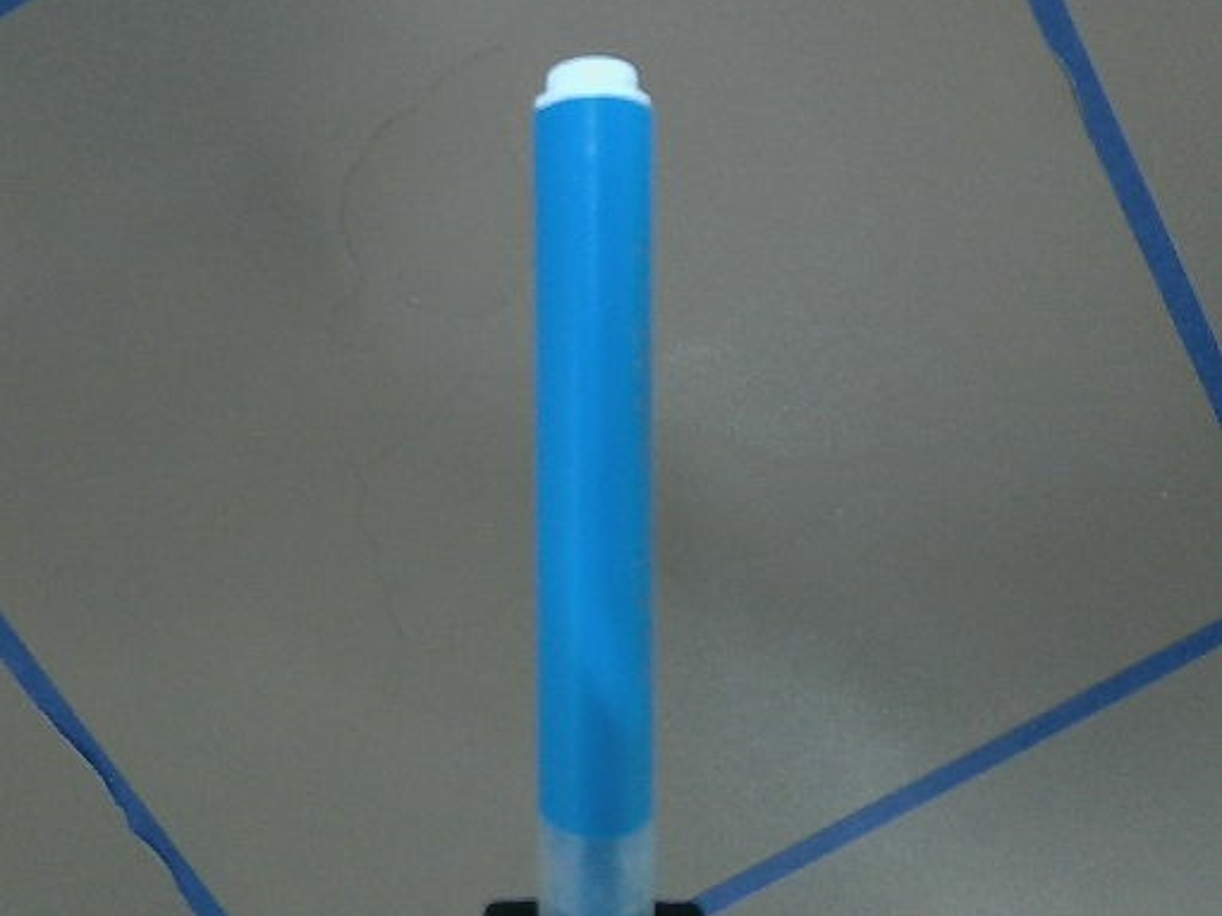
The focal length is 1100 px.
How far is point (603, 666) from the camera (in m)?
0.122
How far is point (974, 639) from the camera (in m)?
0.391
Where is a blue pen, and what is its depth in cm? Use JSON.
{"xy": [589, 111], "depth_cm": 11.9}
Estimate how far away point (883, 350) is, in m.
0.364
